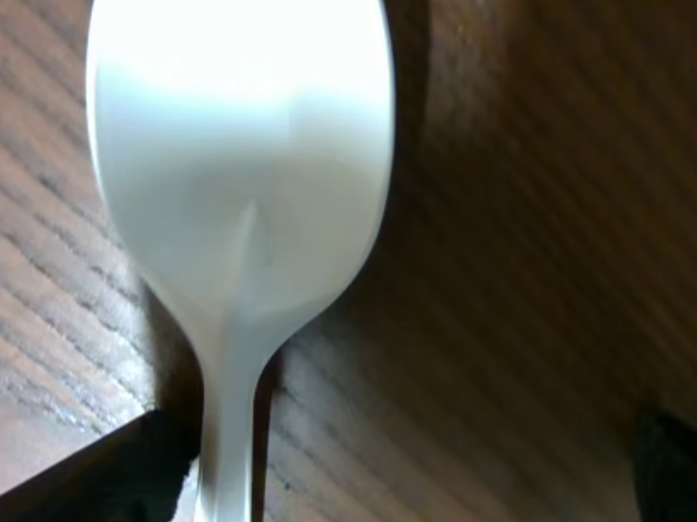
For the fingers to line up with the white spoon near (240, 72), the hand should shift 19mm to the left.
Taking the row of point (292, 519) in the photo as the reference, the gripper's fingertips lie above it.
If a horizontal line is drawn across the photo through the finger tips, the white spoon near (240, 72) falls above it.
